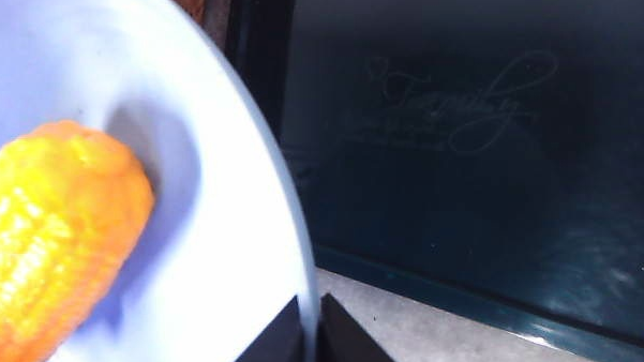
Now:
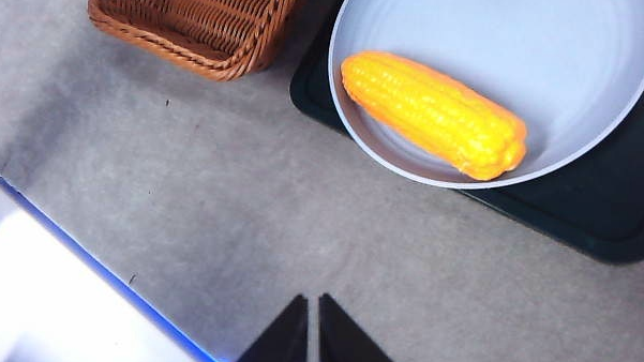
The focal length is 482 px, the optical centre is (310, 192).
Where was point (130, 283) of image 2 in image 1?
out of view
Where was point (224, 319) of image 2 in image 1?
out of view
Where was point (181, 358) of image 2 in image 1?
out of view
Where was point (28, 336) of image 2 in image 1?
out of view
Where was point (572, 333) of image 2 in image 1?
out of view
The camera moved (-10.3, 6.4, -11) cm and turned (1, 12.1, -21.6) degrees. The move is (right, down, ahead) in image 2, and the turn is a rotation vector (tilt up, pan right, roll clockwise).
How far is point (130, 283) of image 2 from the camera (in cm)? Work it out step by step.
Match in image 1: out of view, so can't triangulate
Depth by eye ≈ 40.9 cm
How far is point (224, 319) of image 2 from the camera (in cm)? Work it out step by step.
Match in image 1: out of view, so can't triangulate
Depth by eye ≈ 36.5 cm
